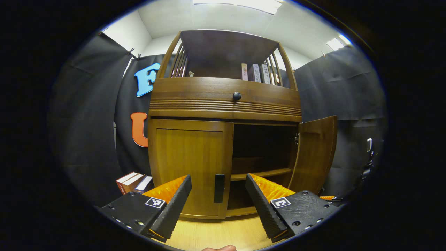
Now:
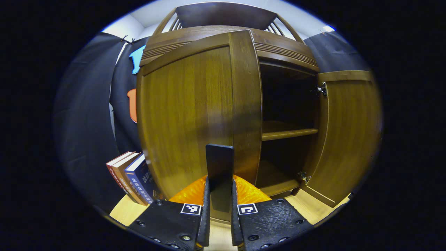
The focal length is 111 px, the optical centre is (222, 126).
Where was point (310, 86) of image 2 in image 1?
[290, 135]
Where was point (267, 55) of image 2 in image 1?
[251, 117]
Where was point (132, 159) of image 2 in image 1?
[140, 180]
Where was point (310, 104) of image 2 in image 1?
[288, 148]
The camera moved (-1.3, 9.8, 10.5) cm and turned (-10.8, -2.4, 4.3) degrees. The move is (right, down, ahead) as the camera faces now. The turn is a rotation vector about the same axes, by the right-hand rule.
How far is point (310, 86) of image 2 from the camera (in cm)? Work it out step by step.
Match in image 1: (290, 135)
Lens distortion: too large to triangulate
Depth by eye ~ 27.2 cm
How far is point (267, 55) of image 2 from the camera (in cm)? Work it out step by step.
Match in image 1: (251, 117)
Lens distortion: too large to triangulate
Depth by eye ~ 20.7 cm
